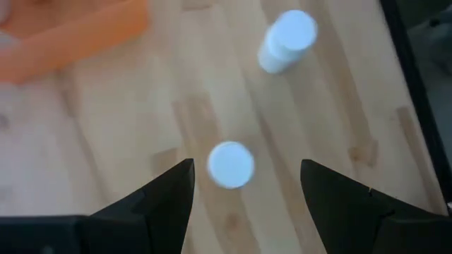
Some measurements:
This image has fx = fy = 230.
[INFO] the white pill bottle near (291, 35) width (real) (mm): 39
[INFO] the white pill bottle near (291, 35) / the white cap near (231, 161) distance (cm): 12.1
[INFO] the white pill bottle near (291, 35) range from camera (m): 0.198
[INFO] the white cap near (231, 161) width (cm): 3.9
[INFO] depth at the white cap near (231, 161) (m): 0.192
